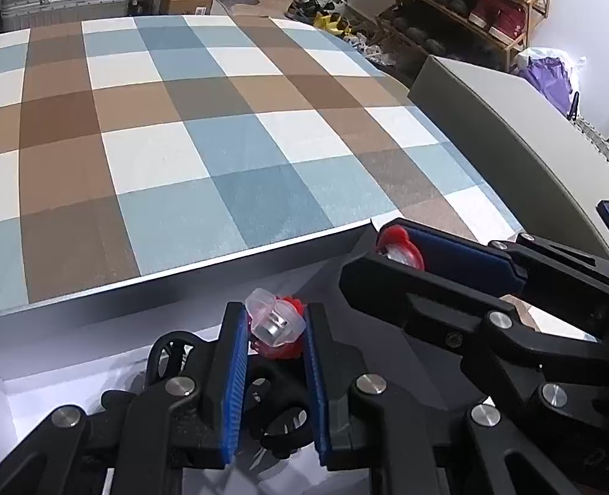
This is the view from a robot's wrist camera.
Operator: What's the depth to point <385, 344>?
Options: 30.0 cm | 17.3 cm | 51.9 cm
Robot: 17.3 cm
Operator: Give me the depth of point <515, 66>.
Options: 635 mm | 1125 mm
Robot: 1125 mm
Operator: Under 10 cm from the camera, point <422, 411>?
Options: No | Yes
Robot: Yes
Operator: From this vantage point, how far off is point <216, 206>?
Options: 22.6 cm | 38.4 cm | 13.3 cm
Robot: 22.6 cm
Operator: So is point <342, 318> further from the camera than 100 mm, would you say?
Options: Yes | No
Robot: Yes
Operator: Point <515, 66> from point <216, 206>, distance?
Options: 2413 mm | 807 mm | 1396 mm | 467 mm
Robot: 1396 mm
